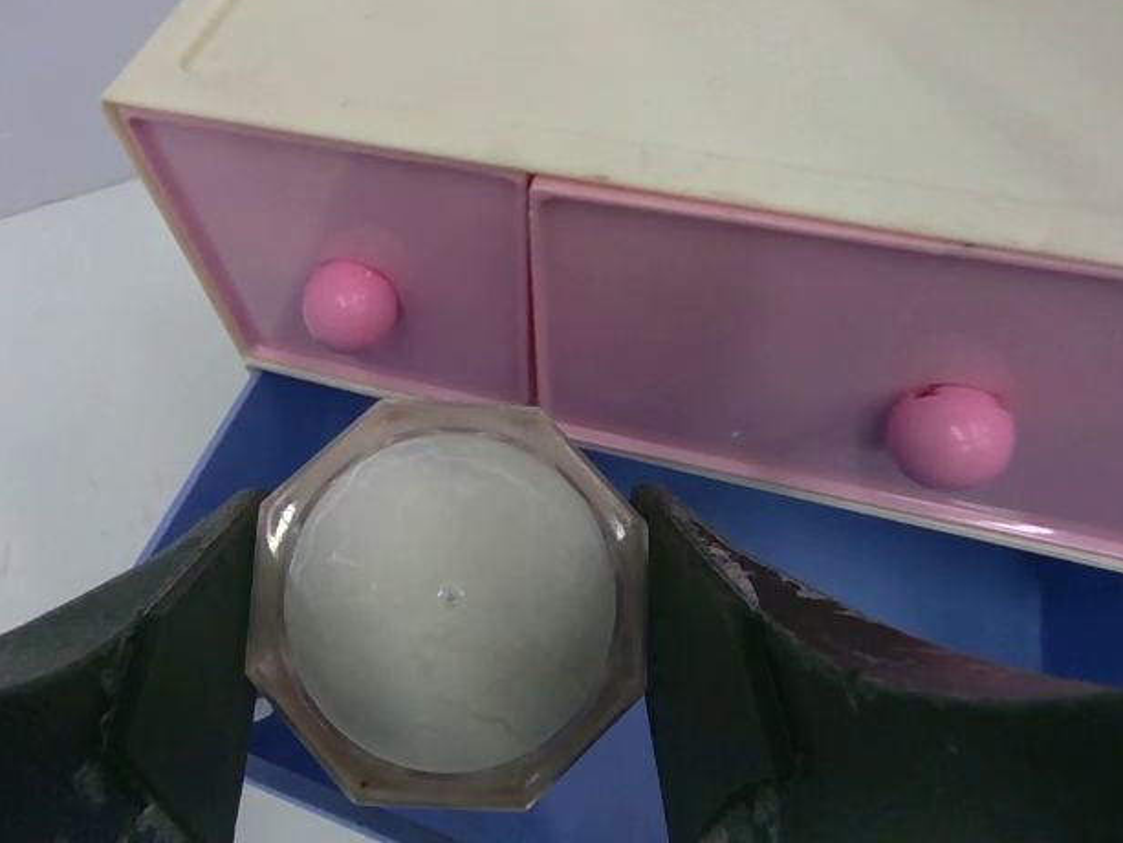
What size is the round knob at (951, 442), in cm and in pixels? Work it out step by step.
Actual size ~ 1.7 cm
Edges: (951, 385), (951, 488)
Size in the image = 488 - 385 = 103 px
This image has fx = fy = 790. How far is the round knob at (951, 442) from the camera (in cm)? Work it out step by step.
Distance from the camera = focal length * actual size / size in the image = 790 * 1.7 / 103 = 13.0 cm
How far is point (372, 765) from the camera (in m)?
0.12
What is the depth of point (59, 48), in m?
0.41
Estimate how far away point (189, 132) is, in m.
0.14
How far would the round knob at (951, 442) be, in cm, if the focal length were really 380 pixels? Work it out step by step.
Distance from the camera = focal length * actual size / size in the image = 380 * 1.7 / 103 = 6.3 cm
